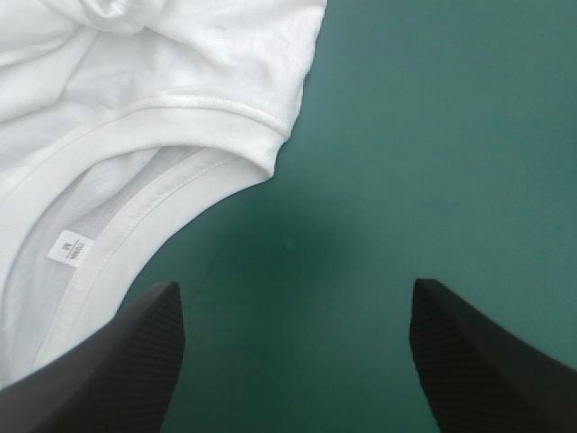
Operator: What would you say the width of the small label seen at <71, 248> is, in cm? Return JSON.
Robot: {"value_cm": 1.5}
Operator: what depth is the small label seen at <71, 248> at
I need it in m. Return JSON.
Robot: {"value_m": 0.223}
